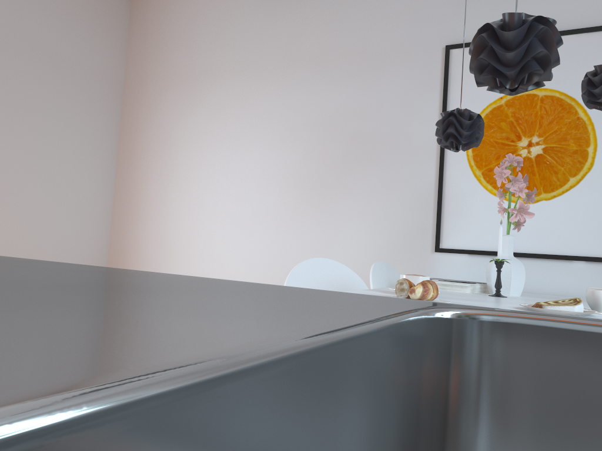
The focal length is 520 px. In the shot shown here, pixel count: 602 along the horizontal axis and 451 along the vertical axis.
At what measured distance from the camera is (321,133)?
2957 millimetres

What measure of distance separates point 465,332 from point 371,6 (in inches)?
116

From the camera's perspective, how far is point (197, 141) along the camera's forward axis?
3382 millimetres

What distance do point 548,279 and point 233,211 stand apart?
5.76 ft

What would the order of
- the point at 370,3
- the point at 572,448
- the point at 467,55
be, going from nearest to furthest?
the point at 572,448, the point at 467,55, the point at 370,3

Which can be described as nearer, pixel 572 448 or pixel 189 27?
pixel 572 448

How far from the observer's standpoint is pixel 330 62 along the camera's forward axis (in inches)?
117

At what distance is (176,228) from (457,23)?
2.05 metres

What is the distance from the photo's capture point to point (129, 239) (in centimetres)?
360

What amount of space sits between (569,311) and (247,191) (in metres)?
2.12

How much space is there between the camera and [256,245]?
310 centimetres

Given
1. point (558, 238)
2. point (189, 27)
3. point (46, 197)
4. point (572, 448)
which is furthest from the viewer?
point (189, 27)

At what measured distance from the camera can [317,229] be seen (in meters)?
2.92

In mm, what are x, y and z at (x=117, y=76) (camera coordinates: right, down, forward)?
(-1191, -1018, 3702)

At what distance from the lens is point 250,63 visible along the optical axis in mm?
3236

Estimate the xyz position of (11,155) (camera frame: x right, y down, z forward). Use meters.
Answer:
(-1.59, -0.37, 3.02)

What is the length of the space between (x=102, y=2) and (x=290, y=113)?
63.8 inches

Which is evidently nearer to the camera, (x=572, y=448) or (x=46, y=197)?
(x=572, y=448)

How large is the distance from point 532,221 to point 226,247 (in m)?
1.71

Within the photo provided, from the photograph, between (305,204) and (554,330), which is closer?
(554,330)

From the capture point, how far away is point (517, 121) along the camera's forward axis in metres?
2.46

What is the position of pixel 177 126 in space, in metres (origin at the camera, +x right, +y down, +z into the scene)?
(-0.72, -0.62, 3.48)

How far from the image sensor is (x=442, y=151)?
2.61 m
